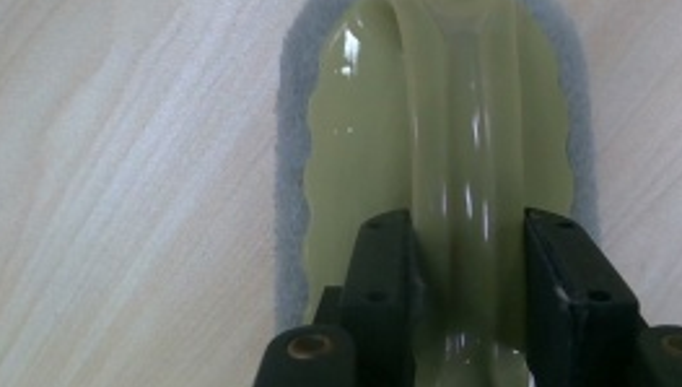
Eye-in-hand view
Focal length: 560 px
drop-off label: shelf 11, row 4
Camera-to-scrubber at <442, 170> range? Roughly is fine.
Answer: 4 inches
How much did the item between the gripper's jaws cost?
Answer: Can't tell from the photo.
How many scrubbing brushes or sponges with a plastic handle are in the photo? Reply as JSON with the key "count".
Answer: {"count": 1}
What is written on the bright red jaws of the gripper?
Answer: The gripper's jaws are black, not bright red, and no writing can be seen on them.
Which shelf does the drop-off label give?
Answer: The drop-off label gives shelf 11.
